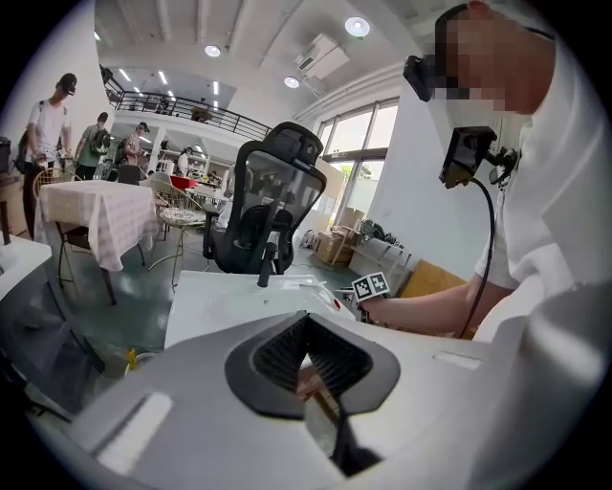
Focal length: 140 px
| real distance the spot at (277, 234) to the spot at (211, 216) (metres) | 0.42 |
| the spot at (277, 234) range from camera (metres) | 0.75 |
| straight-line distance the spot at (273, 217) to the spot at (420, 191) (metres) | 2.58 |
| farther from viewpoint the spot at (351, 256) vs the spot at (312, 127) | spot at (312, 127) |
